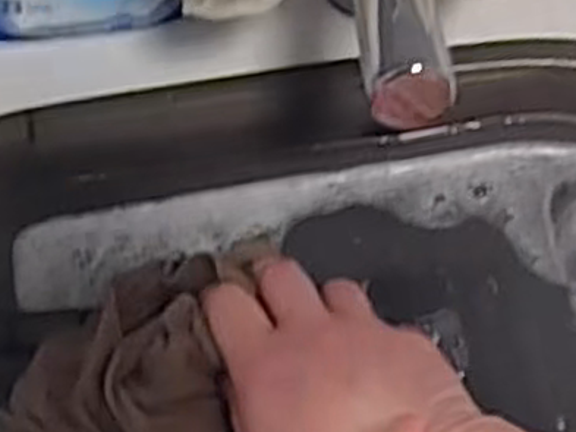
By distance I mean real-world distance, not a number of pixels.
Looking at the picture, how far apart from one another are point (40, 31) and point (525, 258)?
265 millimetres

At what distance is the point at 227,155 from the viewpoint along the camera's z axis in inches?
21.35

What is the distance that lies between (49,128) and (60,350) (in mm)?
114

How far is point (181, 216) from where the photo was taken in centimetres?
56.0

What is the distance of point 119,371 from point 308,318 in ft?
0.253

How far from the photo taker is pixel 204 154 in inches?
21.21

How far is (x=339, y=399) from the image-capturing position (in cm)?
37.3

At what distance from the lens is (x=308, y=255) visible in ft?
1.813

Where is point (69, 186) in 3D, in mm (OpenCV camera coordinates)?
(-107, -15, 526)

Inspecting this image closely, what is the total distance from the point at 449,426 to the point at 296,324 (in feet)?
0.280

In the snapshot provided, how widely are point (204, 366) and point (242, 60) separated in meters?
0.160

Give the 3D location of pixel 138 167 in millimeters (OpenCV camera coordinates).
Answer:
(-74, -25, 535)

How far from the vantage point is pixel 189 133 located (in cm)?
53.1

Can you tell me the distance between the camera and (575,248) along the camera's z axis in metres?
0.534

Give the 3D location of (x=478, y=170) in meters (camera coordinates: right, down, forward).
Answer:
(0.100, -0.024, 0.554)

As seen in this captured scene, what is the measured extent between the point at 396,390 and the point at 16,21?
264 millimetres

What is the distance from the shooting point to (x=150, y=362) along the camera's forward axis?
16.92 inches

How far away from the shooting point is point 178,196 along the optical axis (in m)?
0.565
